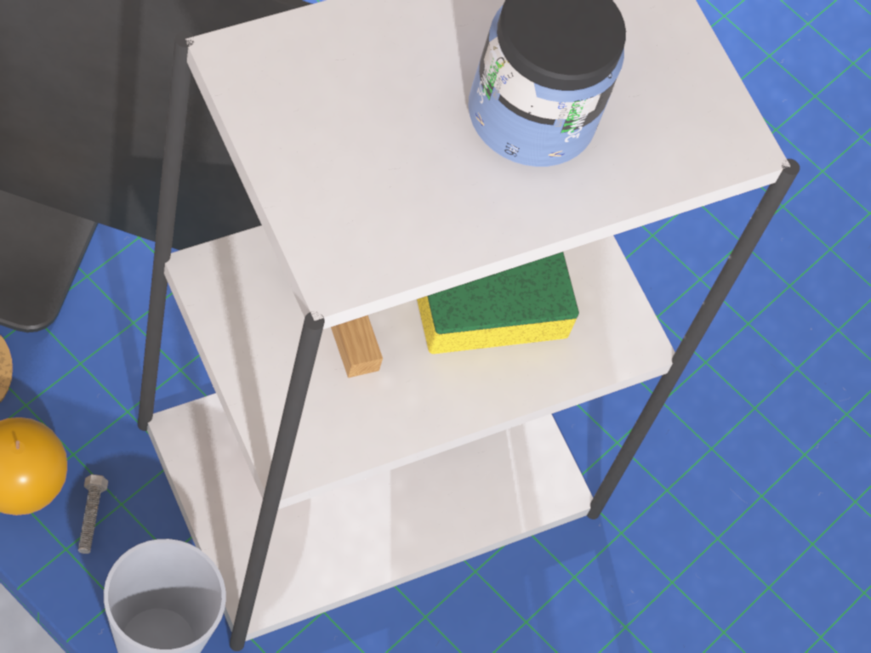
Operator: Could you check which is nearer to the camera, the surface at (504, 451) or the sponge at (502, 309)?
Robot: The sponge at (502, 309), by the look of it.
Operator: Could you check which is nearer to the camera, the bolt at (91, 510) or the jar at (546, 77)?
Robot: The jar, by the look of it.
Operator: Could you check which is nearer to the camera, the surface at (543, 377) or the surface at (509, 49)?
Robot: The surface at (509, 49), by the look of it.
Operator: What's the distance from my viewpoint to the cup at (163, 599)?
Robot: It's about 5.6 feet away.
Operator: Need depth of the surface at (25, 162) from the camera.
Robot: Somewhere near 5.8 feet.
